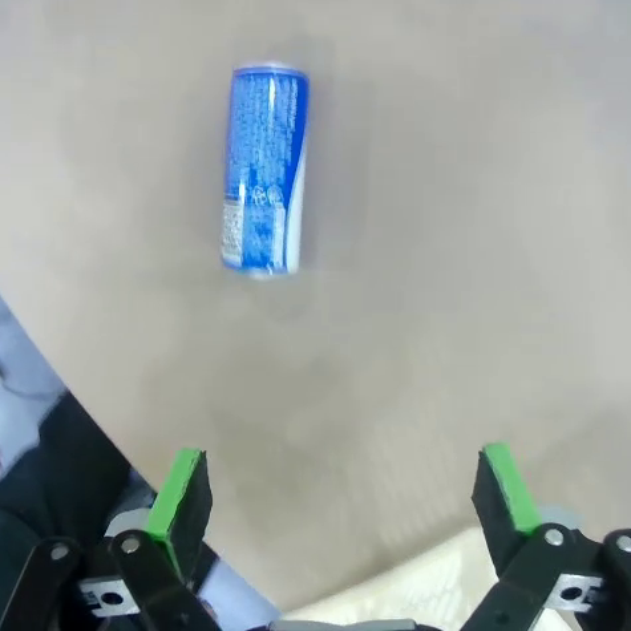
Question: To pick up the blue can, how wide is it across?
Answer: 5.2 cm

